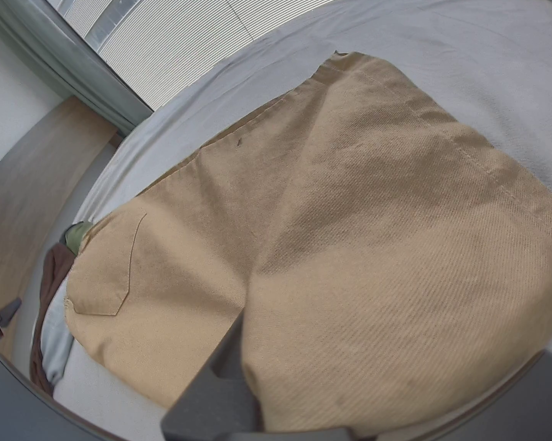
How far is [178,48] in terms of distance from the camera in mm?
729

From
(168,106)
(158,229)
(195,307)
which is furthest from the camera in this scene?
(168,106)

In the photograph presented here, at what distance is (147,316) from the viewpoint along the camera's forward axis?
146 mm

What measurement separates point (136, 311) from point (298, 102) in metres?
0.268

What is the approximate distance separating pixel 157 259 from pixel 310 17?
2.670 feet

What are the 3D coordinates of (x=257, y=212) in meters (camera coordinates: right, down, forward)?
(-0.014, -0.006, 0.152)

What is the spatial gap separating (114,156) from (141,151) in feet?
2.274

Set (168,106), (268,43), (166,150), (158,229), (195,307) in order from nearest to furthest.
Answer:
1. (195,307)
2. (158,229)
3. (166,150)
4. (268,43)
5. (168,106)

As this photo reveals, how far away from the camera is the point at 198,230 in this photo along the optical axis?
0.172 m

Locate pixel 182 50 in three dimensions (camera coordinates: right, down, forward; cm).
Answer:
(-48.5, -86.9, 74.3)

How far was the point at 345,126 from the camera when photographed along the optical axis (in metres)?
0.128

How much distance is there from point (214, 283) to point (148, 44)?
1.254 m

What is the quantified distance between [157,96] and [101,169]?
536 mm

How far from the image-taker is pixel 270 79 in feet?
0.859

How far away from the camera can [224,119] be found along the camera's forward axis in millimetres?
265

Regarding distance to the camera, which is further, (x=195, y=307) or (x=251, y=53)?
(x=251, y=53)

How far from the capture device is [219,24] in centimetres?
67.0

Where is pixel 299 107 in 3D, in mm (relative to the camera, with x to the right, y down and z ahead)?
(26, -118, 189)

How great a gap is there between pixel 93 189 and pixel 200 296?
3.189ft

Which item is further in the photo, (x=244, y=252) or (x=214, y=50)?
(x=214, y=50)

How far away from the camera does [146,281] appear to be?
164mm

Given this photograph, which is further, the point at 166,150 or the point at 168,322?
the point at 166,150

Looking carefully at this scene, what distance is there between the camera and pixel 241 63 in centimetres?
44.3
